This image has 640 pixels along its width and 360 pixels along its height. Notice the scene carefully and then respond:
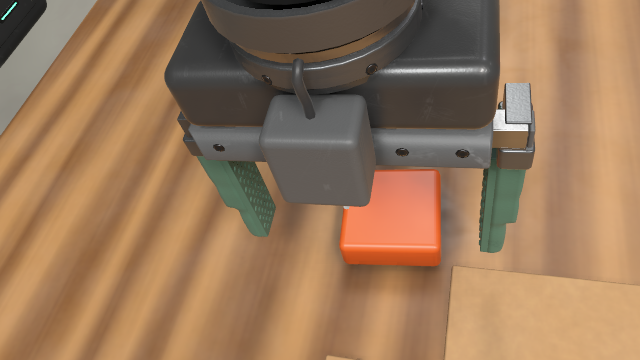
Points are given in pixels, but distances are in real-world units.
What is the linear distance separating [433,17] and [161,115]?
0.980ft

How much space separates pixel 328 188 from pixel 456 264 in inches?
5.88

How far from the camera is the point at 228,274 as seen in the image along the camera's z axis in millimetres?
324

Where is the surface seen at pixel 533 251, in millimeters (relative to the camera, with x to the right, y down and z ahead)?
(118, 40, 295)

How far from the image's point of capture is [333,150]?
0.160m

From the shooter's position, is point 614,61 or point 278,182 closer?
point 278,182

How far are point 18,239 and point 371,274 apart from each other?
250 millimetres

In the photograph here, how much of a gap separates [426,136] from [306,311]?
6.11 inches

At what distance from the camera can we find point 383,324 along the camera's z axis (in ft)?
0.941

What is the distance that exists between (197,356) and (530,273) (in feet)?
0.615

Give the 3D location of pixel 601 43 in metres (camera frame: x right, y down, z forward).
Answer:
(0.199, -0.097, 0.377)

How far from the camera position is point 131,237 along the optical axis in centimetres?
35.5

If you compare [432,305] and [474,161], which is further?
[432,305]

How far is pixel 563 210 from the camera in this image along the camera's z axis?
30.6 centimetres

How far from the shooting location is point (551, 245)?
29.5cm

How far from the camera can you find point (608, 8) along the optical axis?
0.396 meters

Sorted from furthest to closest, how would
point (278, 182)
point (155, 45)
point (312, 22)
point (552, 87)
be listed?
point (155, 45), point (552, 87), point (278, 182), point (312, 22)

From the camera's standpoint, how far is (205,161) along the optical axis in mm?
240

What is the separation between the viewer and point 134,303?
1.064 ft

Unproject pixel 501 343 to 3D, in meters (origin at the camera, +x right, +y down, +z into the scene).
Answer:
(0.091, 0.082, 0.266)

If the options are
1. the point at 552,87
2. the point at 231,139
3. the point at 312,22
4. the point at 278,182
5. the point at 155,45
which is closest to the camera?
the point at 312,22

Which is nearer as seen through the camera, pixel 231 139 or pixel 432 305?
pixel 231 139

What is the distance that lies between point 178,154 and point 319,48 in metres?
0.271
